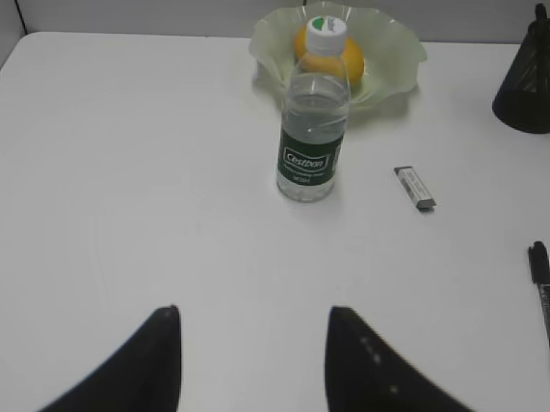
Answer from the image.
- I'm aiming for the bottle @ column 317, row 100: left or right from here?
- Right.
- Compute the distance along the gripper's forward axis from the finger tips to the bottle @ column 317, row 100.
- 30.2 centimeters.
